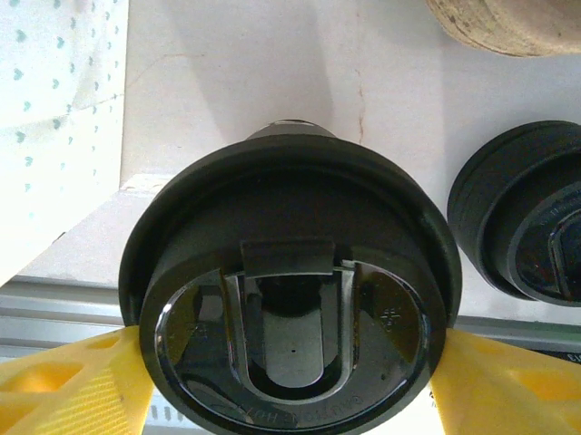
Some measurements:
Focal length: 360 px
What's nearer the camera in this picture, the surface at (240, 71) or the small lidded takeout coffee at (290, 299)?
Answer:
The small lidded takeout coffee at (290, 299)
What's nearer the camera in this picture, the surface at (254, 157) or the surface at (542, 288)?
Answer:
The surface at (254, 157)
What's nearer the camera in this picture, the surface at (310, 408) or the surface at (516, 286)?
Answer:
The surface at (310, 408)
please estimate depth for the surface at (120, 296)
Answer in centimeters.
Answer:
Around 9.4 centimeters
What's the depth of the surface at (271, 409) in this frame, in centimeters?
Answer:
Around 9.4 centimeters
